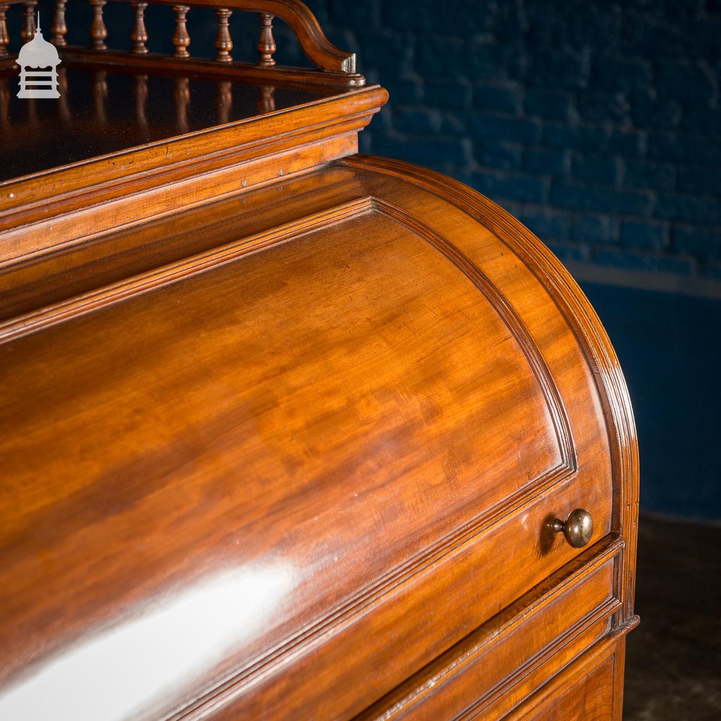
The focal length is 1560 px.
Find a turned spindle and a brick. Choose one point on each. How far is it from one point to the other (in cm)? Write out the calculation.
Turned spindle: pixel (223, 37), depth ≈ 197.8 cm
Brick: pixel (600, 199), depth ≈ 336.3 cm
Difference across the image ≈ 69.1 cm
Depth difference = 336.3 - 197.8 = 138.5 cm
Straight-line distance = √(difference across the image² + depth difference²) = √(69.1² + 138.5²) = 154.8 cm
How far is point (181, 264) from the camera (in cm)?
158.7
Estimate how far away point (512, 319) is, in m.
1.758
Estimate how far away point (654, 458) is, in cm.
344.1
